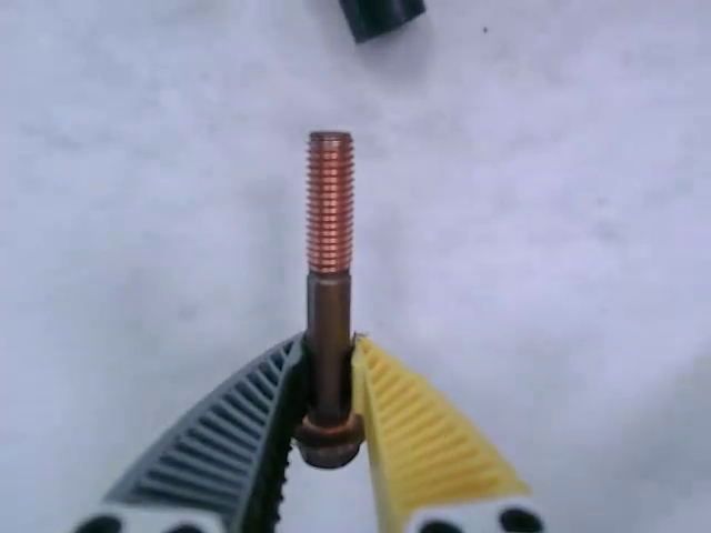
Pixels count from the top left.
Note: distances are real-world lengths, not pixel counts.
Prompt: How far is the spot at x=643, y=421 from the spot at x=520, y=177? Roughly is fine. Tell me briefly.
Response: It's about 0.10 meters.

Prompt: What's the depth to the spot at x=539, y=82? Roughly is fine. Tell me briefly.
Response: 0.14 meters.

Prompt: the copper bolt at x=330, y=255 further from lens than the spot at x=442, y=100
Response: no

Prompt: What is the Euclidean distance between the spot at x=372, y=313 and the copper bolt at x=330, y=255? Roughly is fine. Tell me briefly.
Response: Approximately 0.06 meters.

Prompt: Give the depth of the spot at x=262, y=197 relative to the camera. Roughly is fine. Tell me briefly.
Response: It's 0.16 meters away.

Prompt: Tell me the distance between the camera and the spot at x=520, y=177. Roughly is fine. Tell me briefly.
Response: 0.15 meters or so.

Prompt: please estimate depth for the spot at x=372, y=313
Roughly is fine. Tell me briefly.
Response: It's about 0.18 meters away.

